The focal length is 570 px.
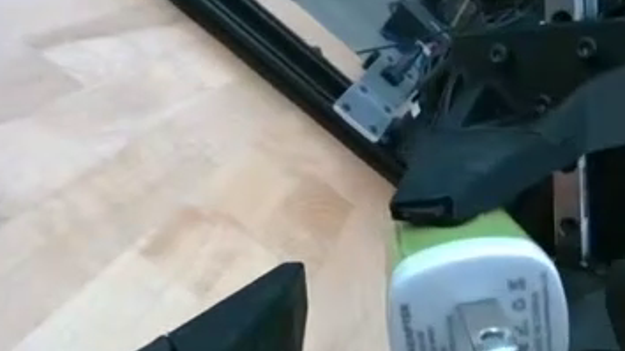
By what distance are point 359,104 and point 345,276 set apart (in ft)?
0.626

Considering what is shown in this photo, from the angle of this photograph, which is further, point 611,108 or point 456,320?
point 611,108

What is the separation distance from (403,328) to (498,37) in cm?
9.4

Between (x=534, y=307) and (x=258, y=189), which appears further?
(x=258, y=189)

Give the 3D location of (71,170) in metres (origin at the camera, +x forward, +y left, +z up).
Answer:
(0.336, 0.129, 0.003)

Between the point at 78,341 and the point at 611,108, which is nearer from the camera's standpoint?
the point at 611,108

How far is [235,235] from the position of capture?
368mm

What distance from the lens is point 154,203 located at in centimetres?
35.1

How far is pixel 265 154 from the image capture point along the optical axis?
0.441 m

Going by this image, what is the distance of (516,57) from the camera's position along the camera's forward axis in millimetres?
150

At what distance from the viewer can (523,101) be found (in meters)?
0.151

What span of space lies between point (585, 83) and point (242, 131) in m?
0.337

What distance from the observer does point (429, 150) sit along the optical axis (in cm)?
12.6

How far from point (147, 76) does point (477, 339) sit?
1.246 feet

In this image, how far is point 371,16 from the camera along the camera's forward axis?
10.984ft

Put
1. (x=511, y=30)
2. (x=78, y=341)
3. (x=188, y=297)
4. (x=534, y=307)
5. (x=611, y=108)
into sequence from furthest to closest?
(x=188, y=297) > (x=78, y=341) > (x=511, y=30) > (x=611, y=108) > (x=534, y=307)

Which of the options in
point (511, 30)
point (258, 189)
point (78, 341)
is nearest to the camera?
point (511, 30)

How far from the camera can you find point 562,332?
8.9cm

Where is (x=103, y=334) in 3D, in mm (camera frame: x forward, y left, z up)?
(281, 95, -73)

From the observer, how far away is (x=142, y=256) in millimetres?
321

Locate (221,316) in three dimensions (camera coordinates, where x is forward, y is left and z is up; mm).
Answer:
(84, 13, -20)

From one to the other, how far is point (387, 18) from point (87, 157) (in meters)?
3.303

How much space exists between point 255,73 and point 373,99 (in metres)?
0.116
